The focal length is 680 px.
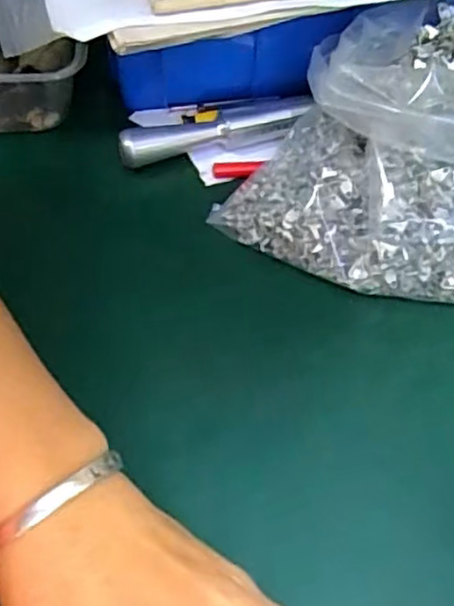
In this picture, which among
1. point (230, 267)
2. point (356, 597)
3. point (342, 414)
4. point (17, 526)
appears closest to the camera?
point (17, 526)

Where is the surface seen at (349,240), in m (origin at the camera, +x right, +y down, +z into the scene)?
(0.064, -0.033, 0.345)

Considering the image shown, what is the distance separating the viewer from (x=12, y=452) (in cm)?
23.7

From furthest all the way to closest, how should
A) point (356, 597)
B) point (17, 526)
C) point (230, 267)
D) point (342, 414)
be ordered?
point (230, 267) → point (342, 414) → point (356, 597) → point (17, 526)

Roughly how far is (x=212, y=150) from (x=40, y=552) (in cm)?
24.2

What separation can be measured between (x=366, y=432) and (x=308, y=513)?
0.150 feet

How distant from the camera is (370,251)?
341 mm

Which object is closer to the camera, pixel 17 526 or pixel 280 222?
pixel 17 526

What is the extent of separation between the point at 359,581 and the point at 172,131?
24.5cm

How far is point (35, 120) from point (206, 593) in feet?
0.907

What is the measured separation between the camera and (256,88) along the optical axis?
0.408 m

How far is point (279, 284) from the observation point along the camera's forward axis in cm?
35.9

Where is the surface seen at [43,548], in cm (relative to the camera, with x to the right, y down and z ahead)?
(-5.6, 7.4, 22.1)

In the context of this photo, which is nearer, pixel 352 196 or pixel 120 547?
pixel 120 547

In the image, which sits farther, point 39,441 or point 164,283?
point 164,283

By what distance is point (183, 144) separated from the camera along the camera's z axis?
15.02 inches

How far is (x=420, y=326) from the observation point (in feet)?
1.143

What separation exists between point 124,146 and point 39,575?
228 mm

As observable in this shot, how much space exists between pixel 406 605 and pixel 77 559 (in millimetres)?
145

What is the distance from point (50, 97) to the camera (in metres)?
0.374

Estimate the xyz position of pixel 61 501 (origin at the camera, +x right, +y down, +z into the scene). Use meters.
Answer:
(-0.053, 0.063, 0.231)

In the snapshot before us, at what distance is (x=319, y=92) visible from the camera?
1.064 feet

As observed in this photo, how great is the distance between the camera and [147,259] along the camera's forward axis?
0.380m
